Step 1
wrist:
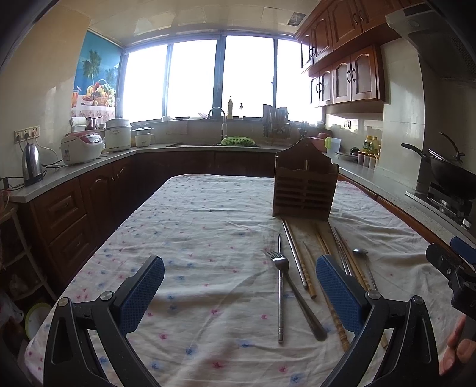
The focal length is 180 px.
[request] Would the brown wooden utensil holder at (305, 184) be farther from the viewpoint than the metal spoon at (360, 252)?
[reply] yes
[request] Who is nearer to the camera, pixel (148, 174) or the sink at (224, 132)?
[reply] pixel (148, 174)
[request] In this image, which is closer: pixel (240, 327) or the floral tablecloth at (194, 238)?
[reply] pixel (240, 327)
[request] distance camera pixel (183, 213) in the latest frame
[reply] 47.6 cm
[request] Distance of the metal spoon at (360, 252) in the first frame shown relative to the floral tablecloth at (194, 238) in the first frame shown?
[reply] 33.7 cm
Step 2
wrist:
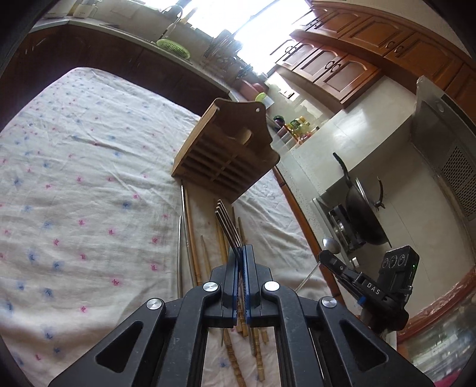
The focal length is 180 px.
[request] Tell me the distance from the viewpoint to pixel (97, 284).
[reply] 14.3 cm
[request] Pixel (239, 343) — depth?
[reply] 18.1 cm
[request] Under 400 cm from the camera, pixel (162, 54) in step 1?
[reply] yes
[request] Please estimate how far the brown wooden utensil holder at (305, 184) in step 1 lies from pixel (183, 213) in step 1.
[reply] 31.6 cm
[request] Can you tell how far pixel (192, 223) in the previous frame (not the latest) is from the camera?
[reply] 43.5 cm
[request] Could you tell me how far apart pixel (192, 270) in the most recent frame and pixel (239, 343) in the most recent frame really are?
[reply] 11.8 cm
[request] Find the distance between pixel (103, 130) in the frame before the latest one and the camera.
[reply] 122.6 cm
